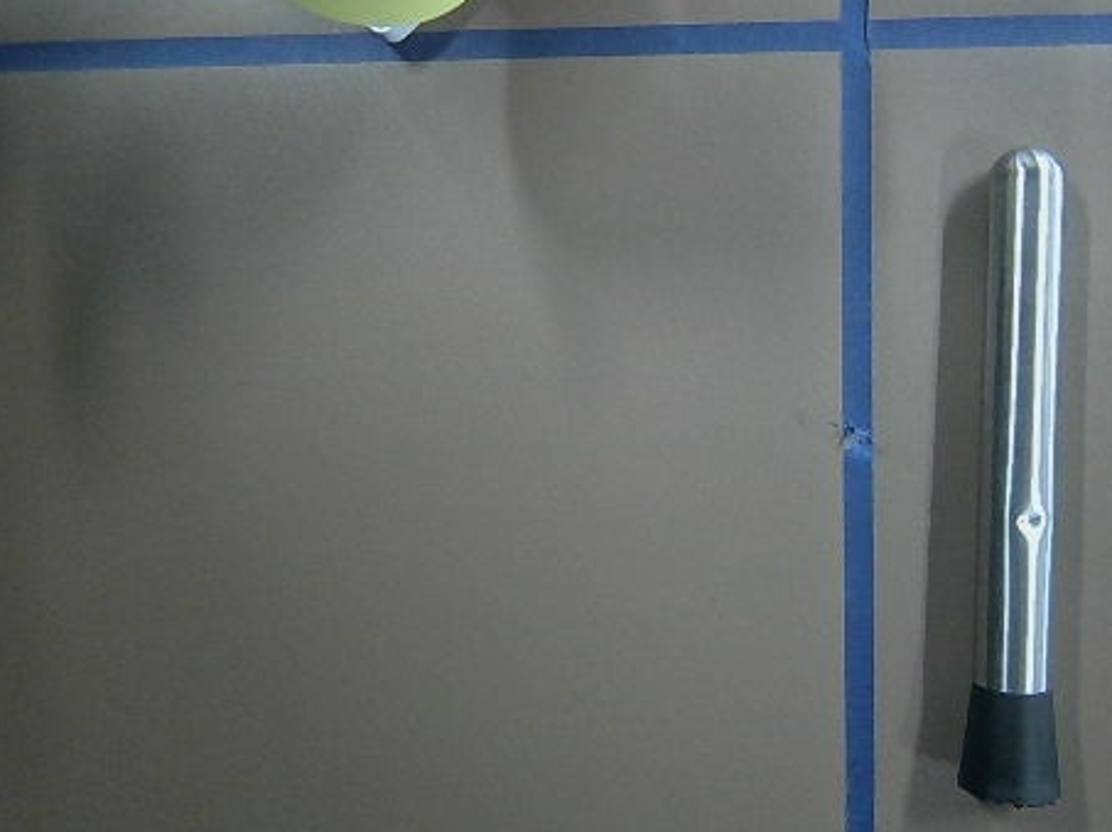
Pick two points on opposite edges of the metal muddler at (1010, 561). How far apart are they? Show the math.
Actual size ≈ 20.6 cm
Endpoints: (1008, 806), (1014, 153)
Apparent size = √((1014 - 1008)² + (806 - 153)²) = 653 px
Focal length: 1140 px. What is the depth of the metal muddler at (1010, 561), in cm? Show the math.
Distance = focal length · actual size / apparent size = 1140 · 20.6 / 653 = 36.0 cm
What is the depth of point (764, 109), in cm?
37.9
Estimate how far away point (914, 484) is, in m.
0.38
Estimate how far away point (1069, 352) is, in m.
0.38
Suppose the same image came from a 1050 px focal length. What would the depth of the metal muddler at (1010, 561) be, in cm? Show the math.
Distance = focal length · actual size / apparent size = 1050 · 20.6 / 653 = 33.1 cm
